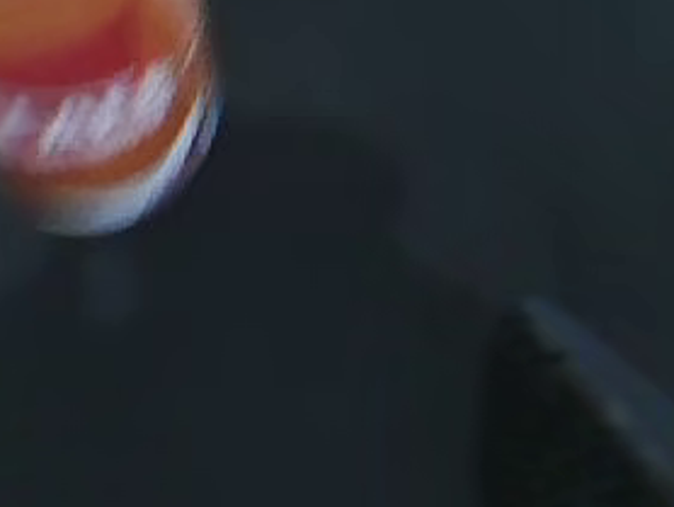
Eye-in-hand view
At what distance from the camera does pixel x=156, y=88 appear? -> 21.1 centimeters.
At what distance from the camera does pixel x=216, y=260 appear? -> 26.2 centimeters.
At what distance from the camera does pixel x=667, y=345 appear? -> 25.8 centimeters.
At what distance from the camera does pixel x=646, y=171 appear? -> 26.7 centimeters.
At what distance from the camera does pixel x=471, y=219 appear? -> 26.4 centimeters.
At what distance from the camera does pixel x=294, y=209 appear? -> 26.5 centimeters.
